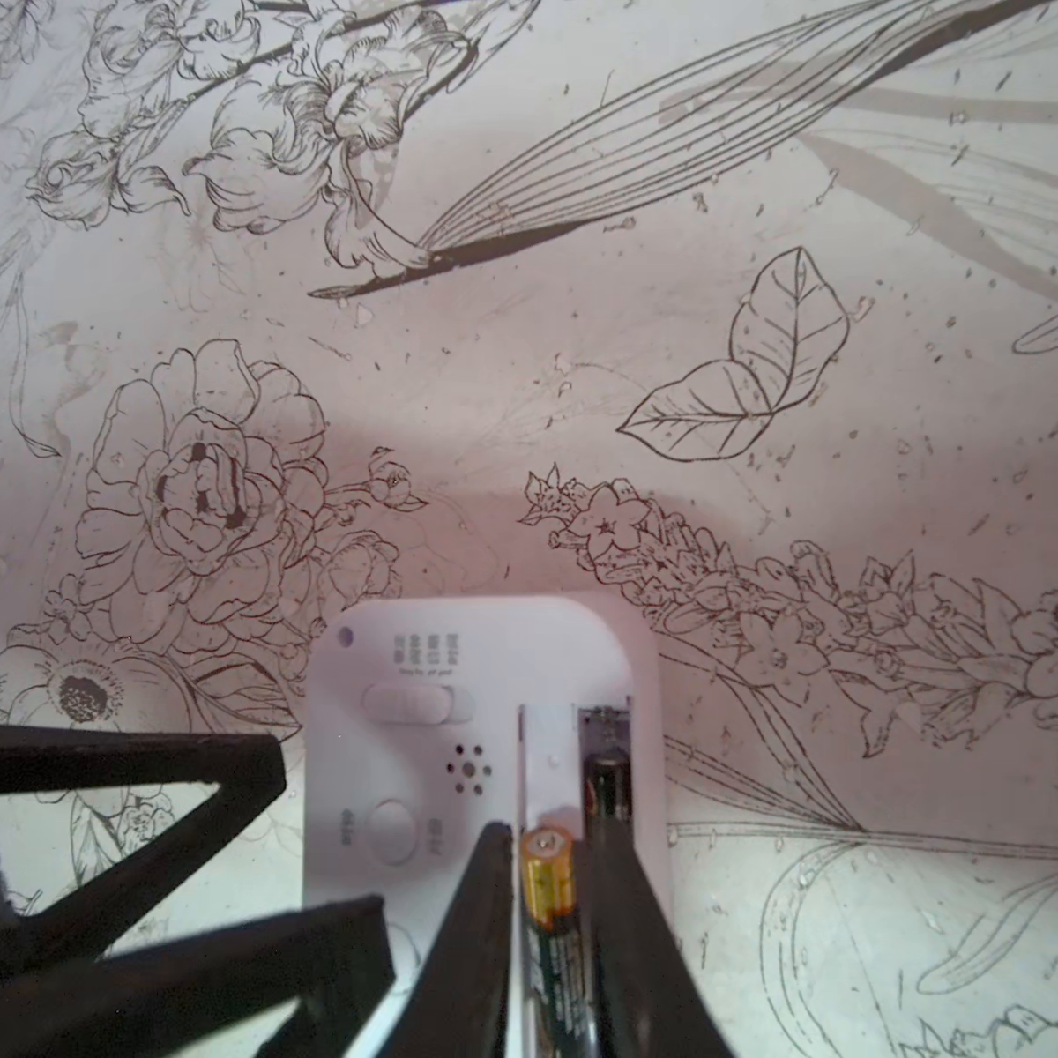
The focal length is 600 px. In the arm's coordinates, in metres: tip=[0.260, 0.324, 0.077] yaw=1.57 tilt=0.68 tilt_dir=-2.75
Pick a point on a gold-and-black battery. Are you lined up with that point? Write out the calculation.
Gold-and-black battery: pixel (547, 905)
Spot straight below the gripper: (585, 817)
Offset right in the picture ≈ -0.007 m
Offset up in the picture ≈ -0.016 m
Picture right, in the arm's axes = (cos(yaw), sin(yaw)) = (cos(1.57), sin(1.57)) = (0.001, 1.000)
Picture up, in the arm's axes = (-sin(yaw), cos(yaw)) = (-1.000, 0.001)
Move = offset right * picture right + offset up * picture up = -0.007 * (0.001, 1.000) + (-0.016) * (-1.000, 0.001) = (0.016, -0.007) m
Goal = tip + move = (0.260, 0.324) + (0.016, -0.007) = (0.276, 0.317) m
Distance to move = sqrt(0.016^2 + (-0.007)^2) = 0.017 m
Lined up (within 0.02 m)? 0.017 < 0.02, so yes
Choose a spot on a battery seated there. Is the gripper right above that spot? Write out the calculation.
Battery seated there: pixel (607, 783)
Spot straight below the gripper: (585, 817)
Offset right in the picture ≈ 0.004 m
Offset up in the picture ≈ 0.005 m
Picture right, in the arm's axes = (cos(yaw), sin(yaw)) = (cos(1.57), sin(1.57)) = (0.001, 1.000)
Picture up, in the arm's axes = (-sin(yaw), cos(yaw)) = (-1.000, 0.001)
Move = offset right * picture right + offset up * picture up = 0.004 * (0.001, 1.000) + 0.005 * (-1.000, 0.001) = (-0.005, 0.004) m
Goal = tip + move = (0.260, 0.324) + (-0.005, 0.004) = (0.255, 0.328) m
Distance to move = sqrt((-0.005)^2 + 0.004^2) = 0.006 m
Lined up (within 0.02 m)? 0.006 < 0.02, so yes
